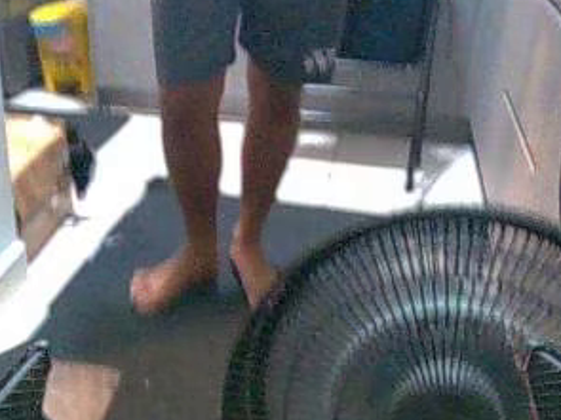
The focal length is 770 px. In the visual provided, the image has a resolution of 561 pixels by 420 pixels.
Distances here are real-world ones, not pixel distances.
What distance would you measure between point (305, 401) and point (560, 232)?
8.84 inches

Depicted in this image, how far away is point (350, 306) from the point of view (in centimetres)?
58.6

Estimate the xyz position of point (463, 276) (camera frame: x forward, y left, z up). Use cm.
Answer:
(57.6, -13.2, -5.0)

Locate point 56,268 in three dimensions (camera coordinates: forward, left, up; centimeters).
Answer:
(155.6, 46.7, -12.3)

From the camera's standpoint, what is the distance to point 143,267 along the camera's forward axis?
1.59 metres

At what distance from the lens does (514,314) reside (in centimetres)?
57.4

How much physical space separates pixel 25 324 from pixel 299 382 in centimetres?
93.4

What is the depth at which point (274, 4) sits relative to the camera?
1.36 meters

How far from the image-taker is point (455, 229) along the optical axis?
0.57 meters

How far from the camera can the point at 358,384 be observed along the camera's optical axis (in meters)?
0.59

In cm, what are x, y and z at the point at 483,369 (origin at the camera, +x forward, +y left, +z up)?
(57.9, -14.9, -11.9)

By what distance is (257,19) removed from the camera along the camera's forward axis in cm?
138.2

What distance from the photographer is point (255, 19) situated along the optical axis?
1.38 m

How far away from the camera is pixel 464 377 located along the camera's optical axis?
57.9 centimetres
